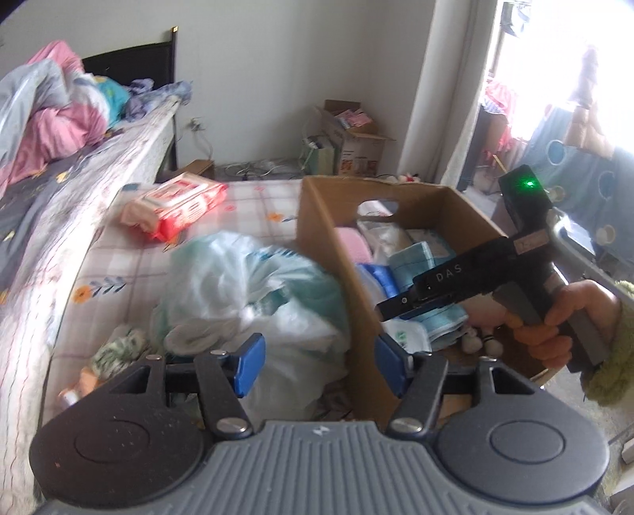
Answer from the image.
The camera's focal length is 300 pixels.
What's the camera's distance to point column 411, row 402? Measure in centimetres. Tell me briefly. In this image, the depth of point column 411, row 402 is roughly 7 cm.
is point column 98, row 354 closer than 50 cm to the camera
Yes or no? Yes
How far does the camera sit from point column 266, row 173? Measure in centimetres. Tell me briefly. Measured from the camera, point column 266, row 173 is 180 cm away.
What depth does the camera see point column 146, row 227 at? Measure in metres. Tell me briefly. In camera coordinates, point column 146, row 227 has a depth of 0.44 m.
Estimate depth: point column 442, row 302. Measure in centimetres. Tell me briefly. In camera coordinates, point column 442, row 302 has a depth of 24 cm.
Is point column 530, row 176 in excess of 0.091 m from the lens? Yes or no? Yes
